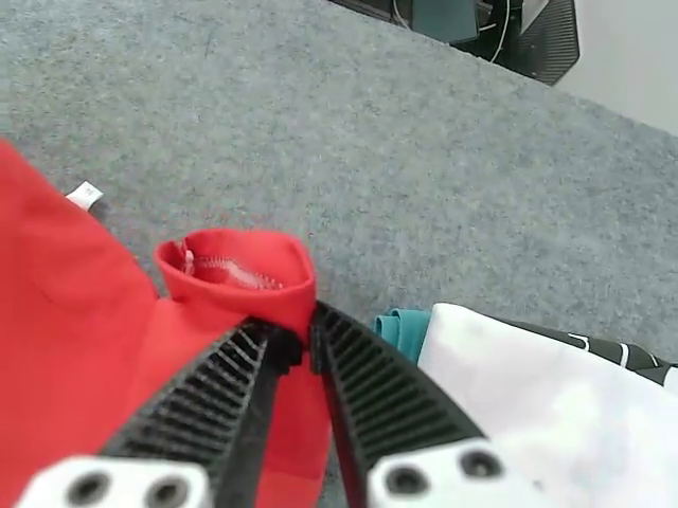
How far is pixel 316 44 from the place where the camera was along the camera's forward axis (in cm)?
37.1

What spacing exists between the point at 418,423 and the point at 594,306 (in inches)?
11.68

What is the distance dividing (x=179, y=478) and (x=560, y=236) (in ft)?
1.121

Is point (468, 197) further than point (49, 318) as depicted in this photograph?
Yes

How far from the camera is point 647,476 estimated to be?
0.769 feet

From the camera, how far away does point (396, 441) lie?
8.6 centimetres

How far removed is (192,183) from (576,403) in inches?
9.77

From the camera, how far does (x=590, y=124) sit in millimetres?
408

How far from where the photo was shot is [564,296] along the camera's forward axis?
33.2 cm

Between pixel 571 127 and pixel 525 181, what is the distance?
0.079m

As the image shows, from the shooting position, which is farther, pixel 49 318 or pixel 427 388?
pixel 49 318

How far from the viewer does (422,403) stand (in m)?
0.093

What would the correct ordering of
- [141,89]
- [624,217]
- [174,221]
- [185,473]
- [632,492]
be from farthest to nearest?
[624,217]
[141,89]
[174,221]
[632,492]
[185,473]

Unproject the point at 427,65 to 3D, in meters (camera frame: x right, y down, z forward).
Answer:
(0.078, -0.149, 0.391)

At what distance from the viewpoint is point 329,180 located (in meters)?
0.325

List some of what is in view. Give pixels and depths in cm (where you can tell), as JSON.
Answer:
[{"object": "red shirt", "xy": [238, 270]}, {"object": "white folded shirt", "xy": [530, 393], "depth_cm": 24.3}]

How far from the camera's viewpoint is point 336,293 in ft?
0.958

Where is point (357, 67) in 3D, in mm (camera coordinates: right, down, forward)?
(20, -140, 373)
